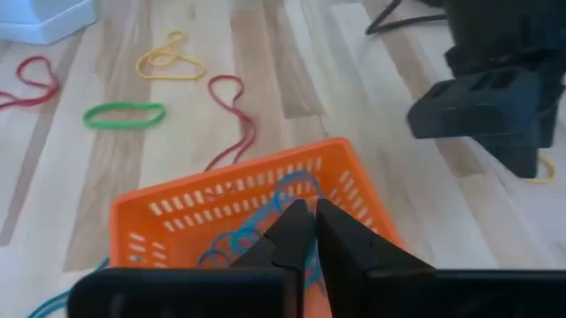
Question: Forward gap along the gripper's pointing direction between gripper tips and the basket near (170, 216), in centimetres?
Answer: 7.3

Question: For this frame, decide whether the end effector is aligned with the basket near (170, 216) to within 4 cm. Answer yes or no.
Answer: no

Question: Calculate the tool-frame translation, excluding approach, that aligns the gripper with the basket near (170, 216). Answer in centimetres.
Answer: 8.9 to the left, then 4.8 down

